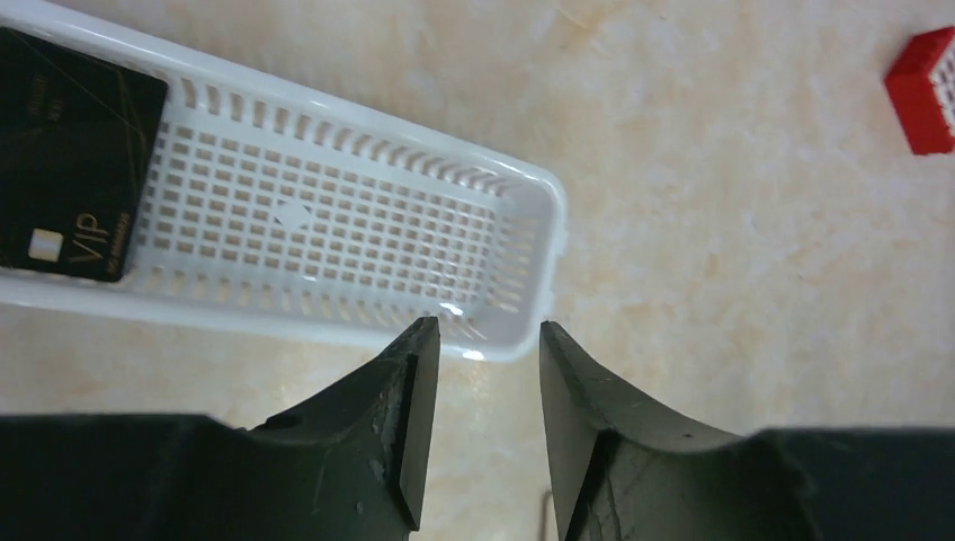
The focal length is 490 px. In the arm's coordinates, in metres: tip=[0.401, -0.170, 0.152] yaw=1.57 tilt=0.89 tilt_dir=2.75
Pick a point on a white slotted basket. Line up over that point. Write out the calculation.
White slotted basket: at (332, 224)
Going straight down, the gripper lands at: (383, 289)
Gap right in the image ≈ -0.026 m
Gap up in the image ≈ 0.035 m
Image right, in the arm's axes = (cos(yaw), sin(yaw)) = (cos(1.57), sin(1.57)) = (0.001, 1.000)
Image up, in the arm's axes = (-sin(yaw), cos(yaw)) = (-1.000, 0.001)
Move = gap right * image right + gap up * image up = -0.026 * (0.001, 1.000) + 0.035 * (-1.000, 0.001) = (-0.035, -0.026) m
New position = tip + move = (0.401, -0.170) + (-0.035, -0.026) = (0.366, -0.196) m
Length of the move = sqrt((-0.035)^2 + (-0.026)^2) = 0.044 m
Lined up to begin with (within 0.02 m)? 0.044 >= 0.02, so no
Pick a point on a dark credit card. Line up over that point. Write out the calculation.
Dark credit card: at (81, 106)
Going straight down, the gripper lands at: (383, 289)
Gap right in the image ≈ -0.123 m
Gap up in the image ≈ 0.079 m
Image right, in the arm's axes = (cos(yaw), sin(yaw)) = (cos(1.57), sin(1.57)) = (0.001, 1.000)
Image up, in the arm's axes = (-sin(yaw), cos(yaw)) = (-1.000, 0.001)
Move = gap right * image right + gap up * image up = -0.123 * (0.001, 1.000) + 0.079 * (-1.000, 0.001) = (-0.079, -0.123) m
New position = tip + move = (0.401, -0.170) + (-0.079, -0.123) = (0.322, -0.293) m
Length of the move = sqrt((-0.079)^2 + (-0.123)^2) = 0.146 m
Lined up to begin with (within 0.02 m)? 0.146 >= 0.02, so no
